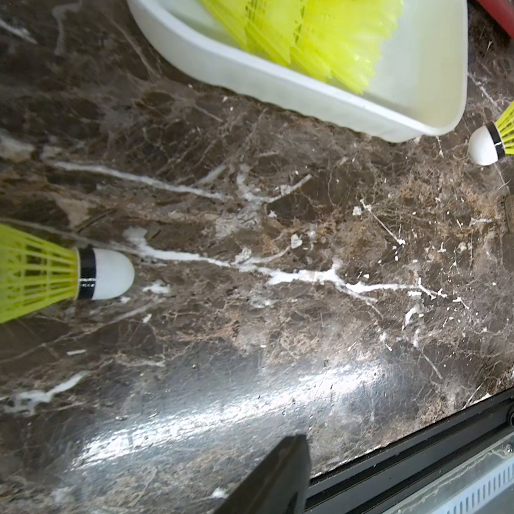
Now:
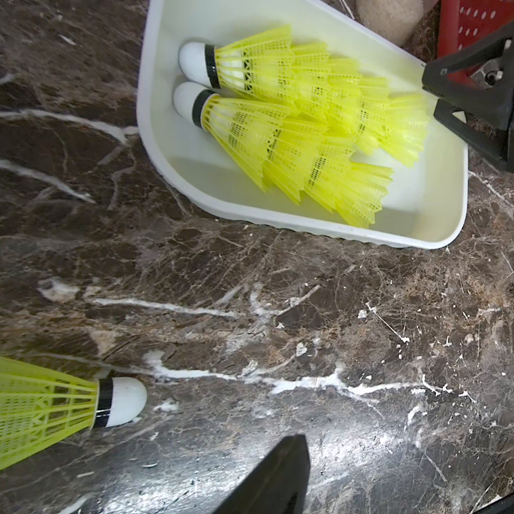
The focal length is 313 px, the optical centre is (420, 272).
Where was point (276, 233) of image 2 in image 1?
[259, 110]
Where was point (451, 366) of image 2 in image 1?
[446, 272]
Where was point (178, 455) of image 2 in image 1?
[175, 339]
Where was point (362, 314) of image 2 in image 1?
[357, 211]
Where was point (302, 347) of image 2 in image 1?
[297, 239]
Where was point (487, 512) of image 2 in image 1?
[478, 407]
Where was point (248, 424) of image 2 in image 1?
[247, 313]
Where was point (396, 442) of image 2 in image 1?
[395, 340]
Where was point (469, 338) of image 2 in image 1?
[462, 246]
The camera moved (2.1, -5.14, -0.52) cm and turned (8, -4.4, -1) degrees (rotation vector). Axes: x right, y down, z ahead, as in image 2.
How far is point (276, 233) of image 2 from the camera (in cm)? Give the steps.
In image 1: (259, 110)
Lens distortion: small, but non-square pixels can throw off triangulation
Depth: about 26.6 cm
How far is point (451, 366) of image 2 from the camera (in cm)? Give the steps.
In image 1: (446, 272)
Lens distortion: small, but non-square pixels can throw off triangulation
Depth: about 36.7 cm
